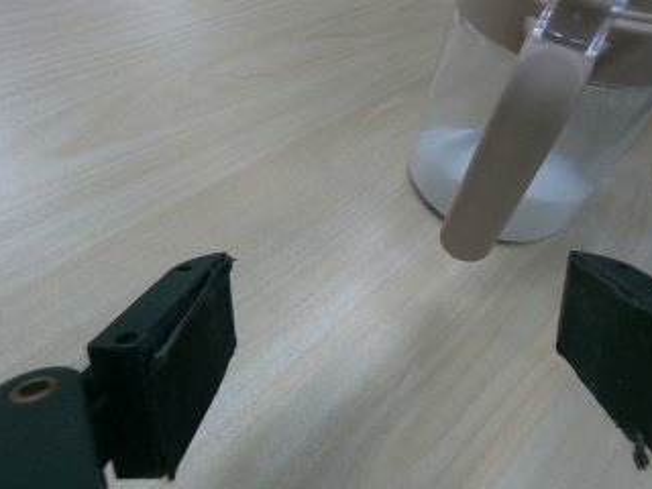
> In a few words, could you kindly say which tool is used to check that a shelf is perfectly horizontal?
A spirit level
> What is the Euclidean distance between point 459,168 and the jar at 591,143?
I get 1.8 in.
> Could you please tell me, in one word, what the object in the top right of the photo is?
Jar
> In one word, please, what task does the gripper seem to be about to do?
Grasping
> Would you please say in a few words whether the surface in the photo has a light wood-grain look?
Yes, it does.
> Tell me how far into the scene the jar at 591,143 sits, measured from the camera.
The depth is 5.6 in.
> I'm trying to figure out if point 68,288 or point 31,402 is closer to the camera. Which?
Point 31,402 is closer to the camera.
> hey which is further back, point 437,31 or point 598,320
Point 437,31 is farther.
